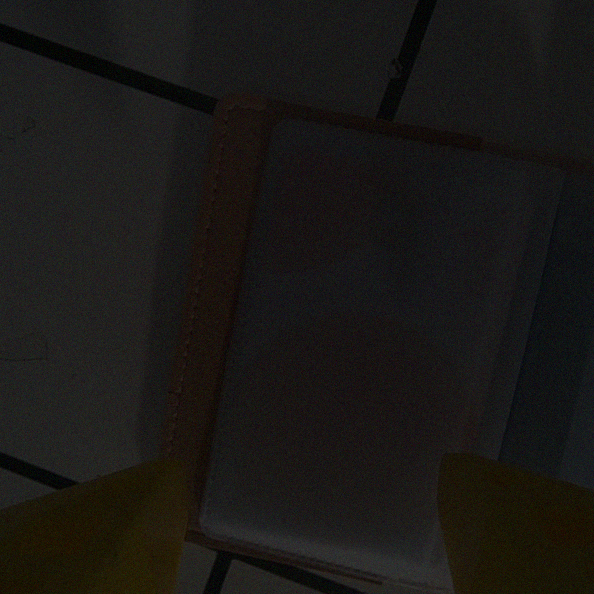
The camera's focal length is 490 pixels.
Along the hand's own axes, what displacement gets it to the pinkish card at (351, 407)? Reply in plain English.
Looks like 0.01 meters to the right, 0.00 meters up and 0.02 meters forward.
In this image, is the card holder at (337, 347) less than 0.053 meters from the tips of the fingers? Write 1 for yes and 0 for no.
1
